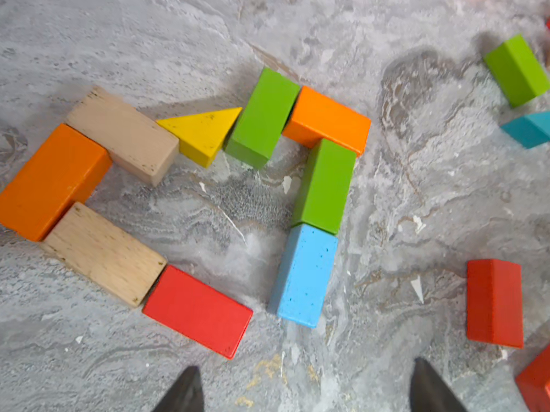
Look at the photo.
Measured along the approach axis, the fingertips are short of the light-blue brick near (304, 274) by 12.0 cm.
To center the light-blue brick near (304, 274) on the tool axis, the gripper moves 0.1 cm to the left and 7.6 cm down.
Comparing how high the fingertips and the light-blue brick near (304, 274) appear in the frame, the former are lower.
